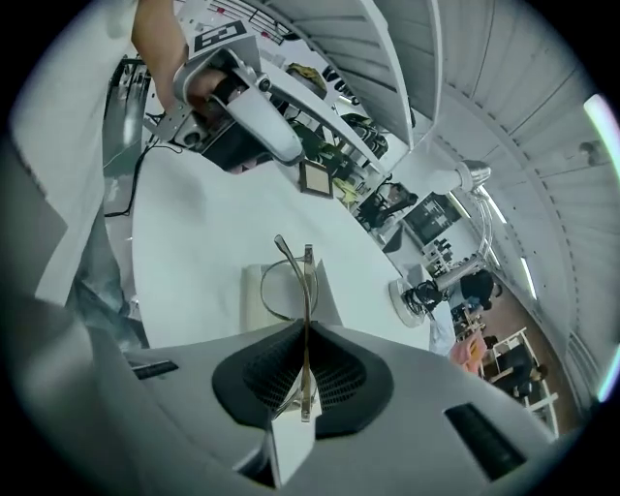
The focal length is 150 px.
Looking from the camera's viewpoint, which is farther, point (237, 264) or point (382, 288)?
point (382, 288)

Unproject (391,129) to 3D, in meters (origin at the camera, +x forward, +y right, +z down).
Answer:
(1.175, 0.862, -1.263)

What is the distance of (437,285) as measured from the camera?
29.0cm

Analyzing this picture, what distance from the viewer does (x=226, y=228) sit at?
20.3cm

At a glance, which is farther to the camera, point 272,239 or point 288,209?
point 288,209

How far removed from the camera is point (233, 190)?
10.45 inches

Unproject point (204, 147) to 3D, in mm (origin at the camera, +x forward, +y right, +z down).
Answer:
(129, -124, -118)

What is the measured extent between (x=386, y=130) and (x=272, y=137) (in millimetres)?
2016

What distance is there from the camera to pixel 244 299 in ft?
0.516

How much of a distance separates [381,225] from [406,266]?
38.02 inches

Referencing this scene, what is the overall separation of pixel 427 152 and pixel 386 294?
16.829 feet

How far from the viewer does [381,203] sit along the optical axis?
2.372m

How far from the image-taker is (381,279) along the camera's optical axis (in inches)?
15.01

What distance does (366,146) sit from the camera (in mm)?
802

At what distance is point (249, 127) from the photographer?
0.090m

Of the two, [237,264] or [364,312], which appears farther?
[364,312]

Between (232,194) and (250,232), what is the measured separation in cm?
10.2
